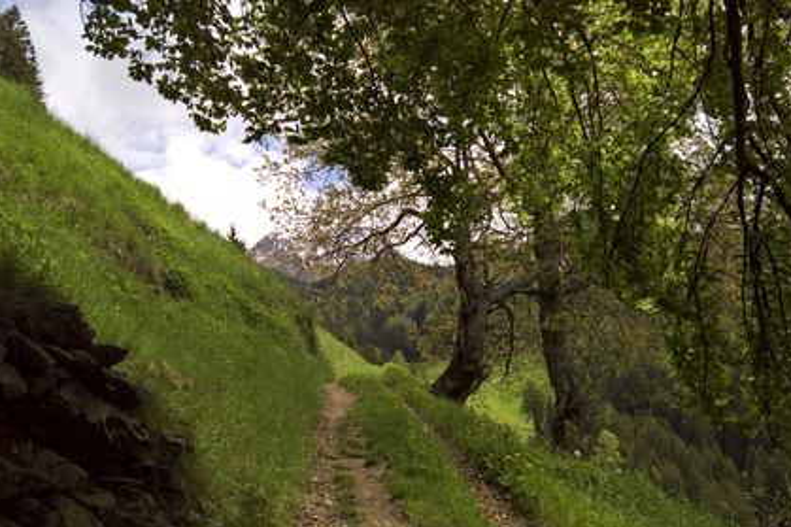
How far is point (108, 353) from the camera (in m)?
7.45
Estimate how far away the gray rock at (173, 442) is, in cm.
774.2
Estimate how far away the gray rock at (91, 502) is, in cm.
583.2
